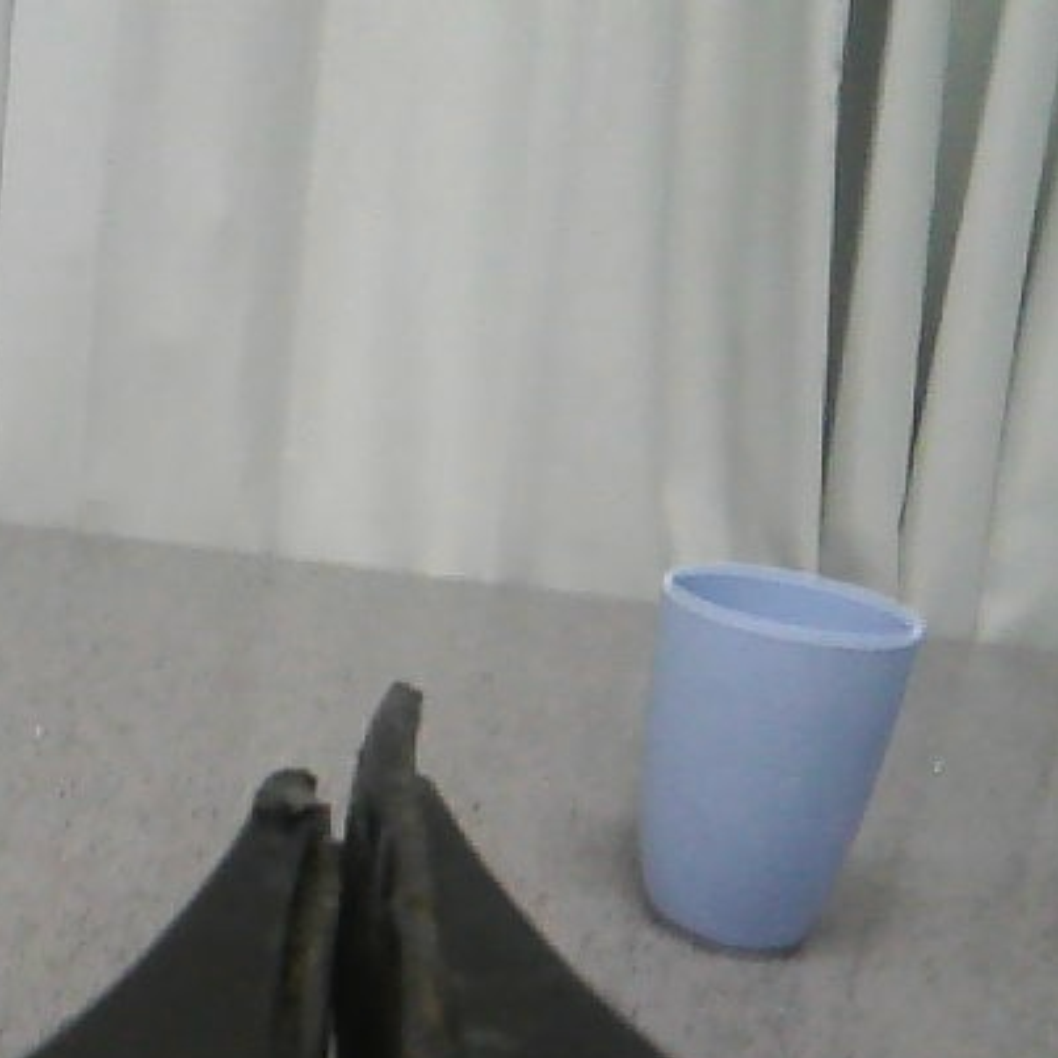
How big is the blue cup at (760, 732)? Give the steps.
True span ≈ 12.6 cm
Edge pixels: (704, 942), (803, 574)
Span in pixels = √((803 - 704)² + (942 - 574)²) = 381 px
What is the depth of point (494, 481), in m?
0.803
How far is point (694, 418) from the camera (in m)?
0.789
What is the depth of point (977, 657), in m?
0.791
